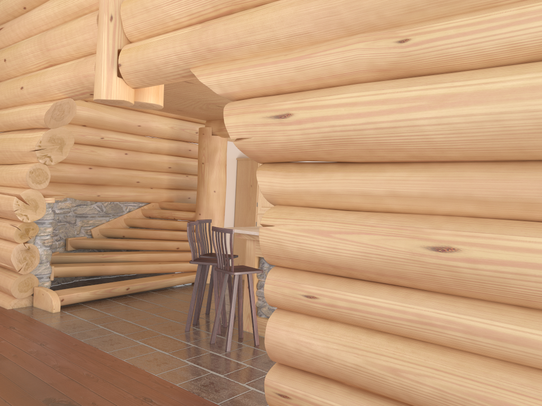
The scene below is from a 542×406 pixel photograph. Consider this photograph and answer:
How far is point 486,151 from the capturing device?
2.51 m

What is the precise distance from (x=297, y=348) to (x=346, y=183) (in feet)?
3.83

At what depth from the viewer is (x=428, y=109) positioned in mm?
2603

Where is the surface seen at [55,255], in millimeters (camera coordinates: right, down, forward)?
(-3466, 840, 7560)

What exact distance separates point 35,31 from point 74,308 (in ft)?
12.4

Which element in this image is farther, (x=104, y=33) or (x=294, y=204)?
(x=104, y=33)

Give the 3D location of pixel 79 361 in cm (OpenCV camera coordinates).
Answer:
(-185, 154, 453)

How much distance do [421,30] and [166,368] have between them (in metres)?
3.63

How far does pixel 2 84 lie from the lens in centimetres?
665

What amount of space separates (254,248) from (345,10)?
10.9 feet

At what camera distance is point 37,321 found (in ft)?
19.0

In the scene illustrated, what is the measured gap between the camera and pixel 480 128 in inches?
96.5

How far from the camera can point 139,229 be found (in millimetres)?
8798

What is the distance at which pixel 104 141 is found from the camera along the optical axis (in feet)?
27.9

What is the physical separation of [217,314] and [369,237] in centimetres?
287

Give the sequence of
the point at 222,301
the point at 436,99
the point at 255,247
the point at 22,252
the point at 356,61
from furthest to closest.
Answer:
the point at 22,252 > the point at 255,247 > the point at 222,301 > the point at 356,61 > the point at 436,99

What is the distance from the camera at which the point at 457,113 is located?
2.50m

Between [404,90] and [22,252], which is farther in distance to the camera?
[22,252]

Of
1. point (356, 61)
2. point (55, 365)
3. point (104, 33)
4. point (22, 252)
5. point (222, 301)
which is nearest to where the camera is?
point (356, 61)

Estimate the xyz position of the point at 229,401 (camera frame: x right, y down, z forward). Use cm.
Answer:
(-33, 162, 383)

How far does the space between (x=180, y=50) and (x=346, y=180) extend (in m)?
2.02

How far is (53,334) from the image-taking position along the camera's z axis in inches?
209

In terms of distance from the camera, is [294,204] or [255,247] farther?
[255,247]
